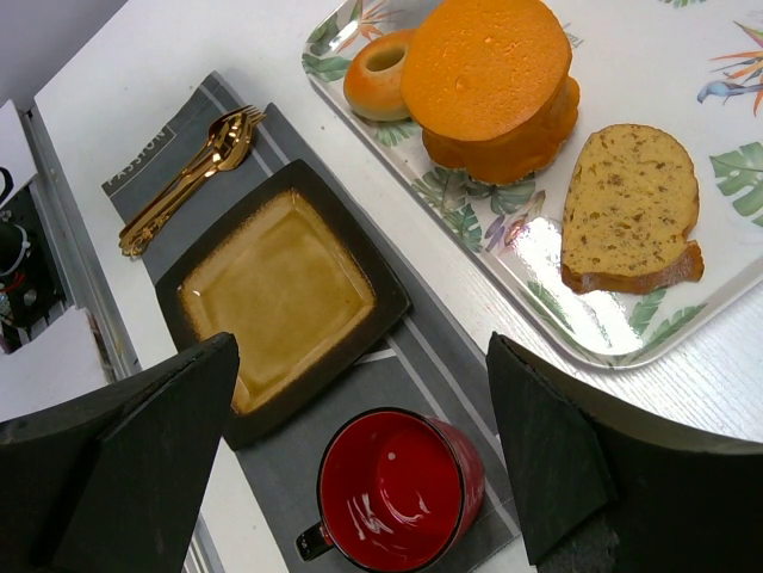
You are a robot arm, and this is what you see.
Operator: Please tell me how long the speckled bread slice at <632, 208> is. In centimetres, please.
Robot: Looks like 11.8 centimetres.
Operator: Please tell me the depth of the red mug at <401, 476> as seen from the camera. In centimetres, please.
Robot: Maybe 33.2 centimetres.
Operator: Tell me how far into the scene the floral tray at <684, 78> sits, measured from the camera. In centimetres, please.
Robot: It's about 34.3 centimetres away.
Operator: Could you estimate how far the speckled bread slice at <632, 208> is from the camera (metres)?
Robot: About 0.309 metres from the camera.
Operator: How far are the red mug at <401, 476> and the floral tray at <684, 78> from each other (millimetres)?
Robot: Around 359 millimetres.
